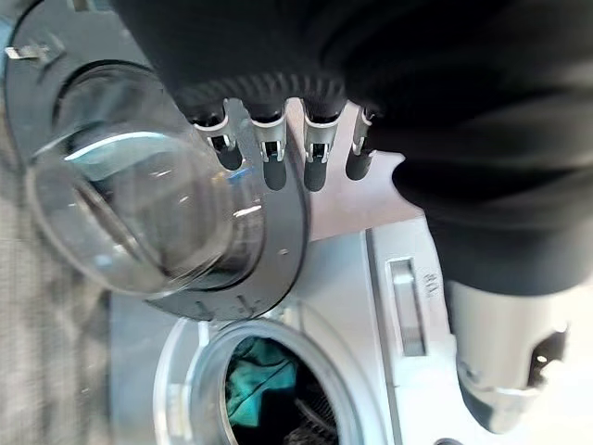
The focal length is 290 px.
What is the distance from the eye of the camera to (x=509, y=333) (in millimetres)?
77

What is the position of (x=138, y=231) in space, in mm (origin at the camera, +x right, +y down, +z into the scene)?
(-225, -11, 398)

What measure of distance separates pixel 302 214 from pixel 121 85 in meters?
0.229

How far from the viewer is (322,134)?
13.1 centimetres

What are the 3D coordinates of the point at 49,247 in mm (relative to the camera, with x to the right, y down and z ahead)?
(-499, 17, 571)

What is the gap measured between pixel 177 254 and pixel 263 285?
13.1 cm

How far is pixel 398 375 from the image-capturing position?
15.04 inches

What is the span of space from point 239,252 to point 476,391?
0.343m

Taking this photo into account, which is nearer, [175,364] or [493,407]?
[493,407]

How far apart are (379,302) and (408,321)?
0.043 m

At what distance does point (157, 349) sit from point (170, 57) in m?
0.609

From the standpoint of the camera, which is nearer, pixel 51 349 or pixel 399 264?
pixel 399 264

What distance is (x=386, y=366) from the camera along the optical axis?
389 millimetres

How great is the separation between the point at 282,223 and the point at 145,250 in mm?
209

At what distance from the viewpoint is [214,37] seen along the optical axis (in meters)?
0.063

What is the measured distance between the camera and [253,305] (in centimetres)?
45.0

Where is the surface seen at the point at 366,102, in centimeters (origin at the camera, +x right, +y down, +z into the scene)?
(1.5, -3.2, 6.8)

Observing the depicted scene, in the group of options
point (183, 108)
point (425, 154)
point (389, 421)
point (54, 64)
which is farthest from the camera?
point (389, 421)

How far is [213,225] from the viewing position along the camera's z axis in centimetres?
38.9

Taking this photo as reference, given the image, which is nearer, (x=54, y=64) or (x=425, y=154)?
(x=425, y=154)

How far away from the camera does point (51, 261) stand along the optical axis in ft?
1.874

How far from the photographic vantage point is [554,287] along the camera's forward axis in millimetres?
66

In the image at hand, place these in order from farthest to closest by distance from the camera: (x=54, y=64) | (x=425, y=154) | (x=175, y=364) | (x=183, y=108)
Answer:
(x=175, y=364) > (x=54, y=64) > (x=183, y=108) > (x=425, y=154)
